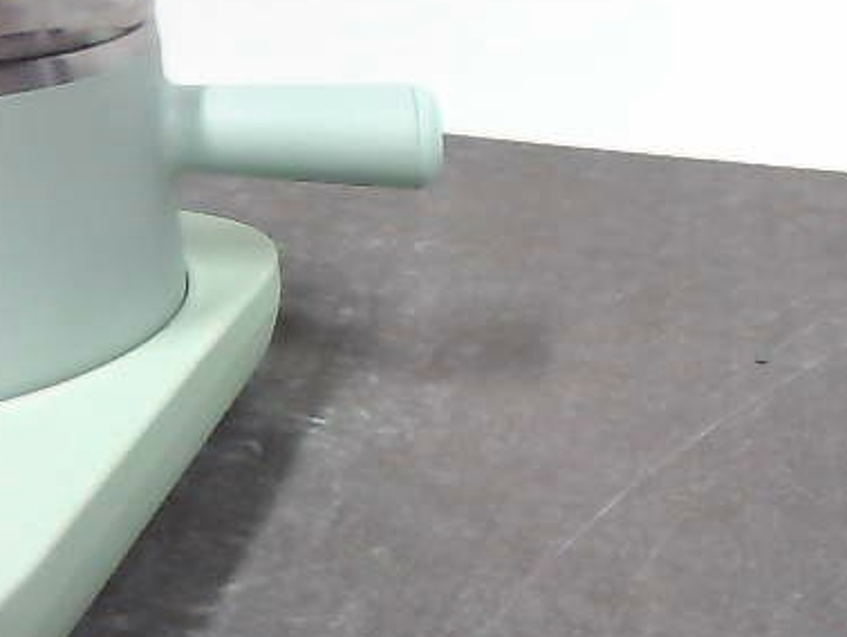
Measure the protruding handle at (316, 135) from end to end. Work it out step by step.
Real size ≈ 8.0 cm
Opposite edges: (171, 135), (442, 135)
Apparent size = 442 - 171 = 271 px
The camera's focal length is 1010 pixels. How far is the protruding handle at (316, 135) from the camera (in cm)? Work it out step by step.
Depth = focal length × real size / apparent size = 1010 × 8.0 / 271 = 29.8 cm
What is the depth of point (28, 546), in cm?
22.8
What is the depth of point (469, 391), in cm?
40.8
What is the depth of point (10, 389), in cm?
27.4
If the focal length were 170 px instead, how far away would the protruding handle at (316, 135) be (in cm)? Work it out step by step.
Depth = focal length × real size / apparent size = 170 × 8.0 / 271 = 5.0 cm
